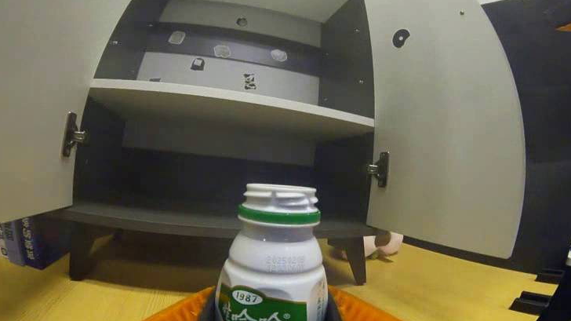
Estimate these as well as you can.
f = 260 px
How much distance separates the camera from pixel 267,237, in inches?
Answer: 4.2 in
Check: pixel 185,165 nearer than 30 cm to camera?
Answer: no
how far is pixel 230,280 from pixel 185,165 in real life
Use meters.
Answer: 0.490 m
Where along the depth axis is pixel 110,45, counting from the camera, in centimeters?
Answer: 29.1 cm
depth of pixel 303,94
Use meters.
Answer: 0.678 m
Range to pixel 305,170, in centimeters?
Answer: 63.7 cm
